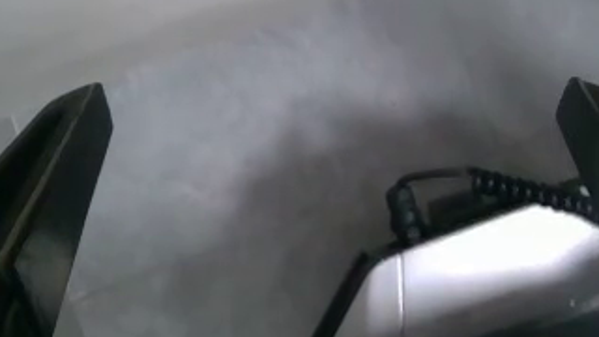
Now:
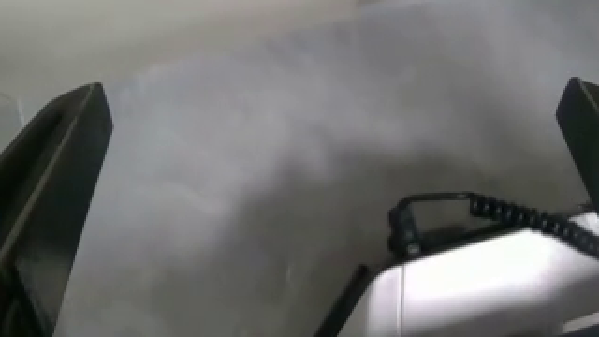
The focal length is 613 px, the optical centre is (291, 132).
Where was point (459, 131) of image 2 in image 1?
[472, 99]
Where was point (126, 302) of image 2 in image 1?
[136, 299]
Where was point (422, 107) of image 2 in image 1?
[430, 76]
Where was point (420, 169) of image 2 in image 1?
[431, 143]
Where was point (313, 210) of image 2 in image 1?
[320, 194]
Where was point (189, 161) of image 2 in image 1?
[188, 152]
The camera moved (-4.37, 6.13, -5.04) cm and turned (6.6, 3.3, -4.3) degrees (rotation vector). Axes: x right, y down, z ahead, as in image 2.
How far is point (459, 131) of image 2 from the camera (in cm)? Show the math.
In image 1: (472, 99)
Lens distortion: small
Without the rotation = (472, 99) rotated by (-6.6, -3.3, 4.3) degrees = (434, 182)
Shift in y = 182 - 131 = 51 px
Pixels from centre = 182 - 132 = 50 px
Depth = (focal length · move down - pixels from centre · move ahead) / shift = (613 · 6.13 - 50 · (-5.04)) / 51 = (3757.69 - (-252)) / 51 = 4009.69 / 51 = 78.6 cm
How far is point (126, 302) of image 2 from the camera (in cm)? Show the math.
In image 1: (136, 299)
Lens distortion: small
Without the rotation = (136, 299) rotated by (-6.6, -3.3, 4.3) degrees = (75, 367)
Shift in y = 367 - 302 = 65 px
Pixels from centre = 367 - 132 = 235 px
Depth = (focal length · move down - pixels from centre · move ahead) / shift = (613 · 6.13 - 235 · (-5.04)) / 65 = (3757.69 - (-1184.4)) / 65 = 4942.09 / 65 = 76.0 cm
